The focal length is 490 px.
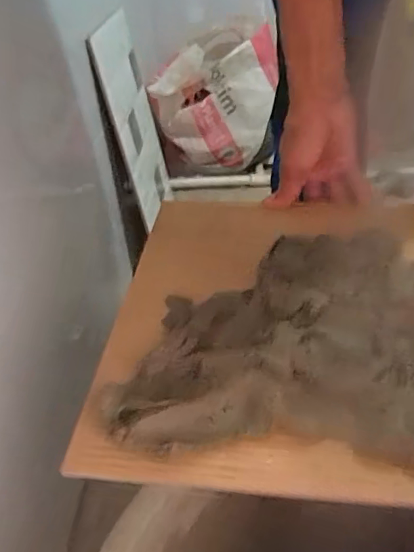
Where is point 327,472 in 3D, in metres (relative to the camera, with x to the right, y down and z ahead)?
(0.072, 0.117, 0.293)

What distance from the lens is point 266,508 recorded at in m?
0.522

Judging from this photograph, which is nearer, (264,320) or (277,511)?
(264,320)

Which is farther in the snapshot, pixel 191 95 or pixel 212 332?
pixel 191 95

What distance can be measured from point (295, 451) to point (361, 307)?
0.126 metres

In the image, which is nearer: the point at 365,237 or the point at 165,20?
the point at 365,237

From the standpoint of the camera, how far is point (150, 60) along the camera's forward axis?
4.254 feet

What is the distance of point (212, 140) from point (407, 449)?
1.168 m

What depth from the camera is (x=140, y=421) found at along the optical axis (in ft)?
1.021

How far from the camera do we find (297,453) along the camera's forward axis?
0.301m

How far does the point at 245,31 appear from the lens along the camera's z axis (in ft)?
4.296

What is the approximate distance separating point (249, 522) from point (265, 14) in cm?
123.1

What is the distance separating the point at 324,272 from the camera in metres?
0.390

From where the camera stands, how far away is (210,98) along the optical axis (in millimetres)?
1323

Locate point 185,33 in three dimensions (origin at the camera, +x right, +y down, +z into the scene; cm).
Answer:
(-5.8, -65.1, 130.2)

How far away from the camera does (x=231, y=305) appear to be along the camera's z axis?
396 mm

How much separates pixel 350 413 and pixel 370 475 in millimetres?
40

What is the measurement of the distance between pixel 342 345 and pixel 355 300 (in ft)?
0.138

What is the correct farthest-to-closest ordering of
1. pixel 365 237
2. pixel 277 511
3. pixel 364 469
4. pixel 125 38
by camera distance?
pixel 125 38, pixel 277 511, pixel 365 237, pixel 364 469

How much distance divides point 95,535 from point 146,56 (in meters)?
1.135

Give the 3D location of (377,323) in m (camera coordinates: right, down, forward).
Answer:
(0.128, 0.035, 0.363)

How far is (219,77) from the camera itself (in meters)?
1.201

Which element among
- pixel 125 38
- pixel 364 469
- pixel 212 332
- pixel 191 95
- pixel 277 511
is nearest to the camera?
pixel 364 469
